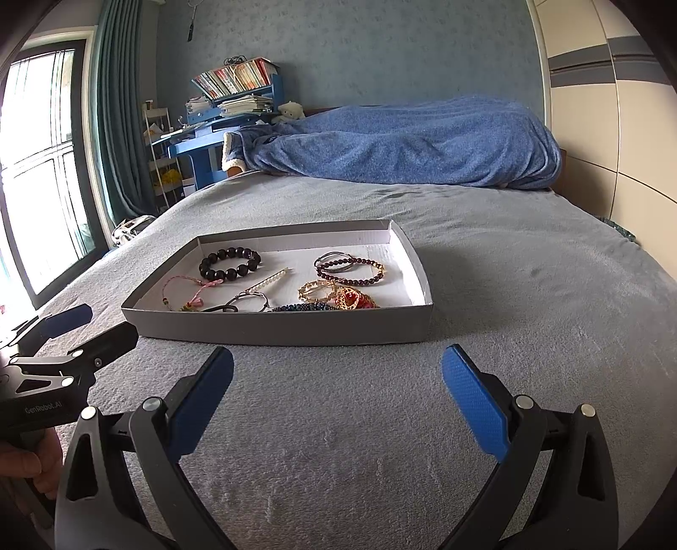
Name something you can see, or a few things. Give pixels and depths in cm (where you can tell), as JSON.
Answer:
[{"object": "shallow grey cardboard tray", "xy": [279, 328], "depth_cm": 18.9}, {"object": "dark red bead bracelet", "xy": [350, 266]}, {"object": "pink cord bracelet", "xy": [185, 291]}, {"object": "pearl hair clip", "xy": [271, 279], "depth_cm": 29.0}, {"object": "window", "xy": [38, 169]}, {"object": "black bead bracelet", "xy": [229, 264]}]

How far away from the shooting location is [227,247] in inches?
14.14

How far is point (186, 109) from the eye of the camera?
1.551 m

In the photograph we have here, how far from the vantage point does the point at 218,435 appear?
0.131 meters

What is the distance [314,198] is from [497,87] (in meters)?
1.691

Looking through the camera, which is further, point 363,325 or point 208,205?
point 208,205

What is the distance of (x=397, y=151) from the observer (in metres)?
0.842

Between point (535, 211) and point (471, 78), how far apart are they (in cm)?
139.9

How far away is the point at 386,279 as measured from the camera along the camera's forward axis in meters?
0.276

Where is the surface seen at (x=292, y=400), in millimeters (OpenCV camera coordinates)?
(-28, 81, 157)

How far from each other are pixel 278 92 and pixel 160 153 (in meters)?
1.125

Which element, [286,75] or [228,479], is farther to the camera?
[286,75]

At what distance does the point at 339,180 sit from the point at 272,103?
88.8cm

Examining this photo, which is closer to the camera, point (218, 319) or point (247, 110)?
point (218, 319)

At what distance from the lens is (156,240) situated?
457 millimetres

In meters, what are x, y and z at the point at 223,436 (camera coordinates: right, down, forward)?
(-0.070, 0.100, 0.131)

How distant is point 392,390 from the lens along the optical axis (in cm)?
16.0

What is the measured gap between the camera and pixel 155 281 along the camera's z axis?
0.260 metres
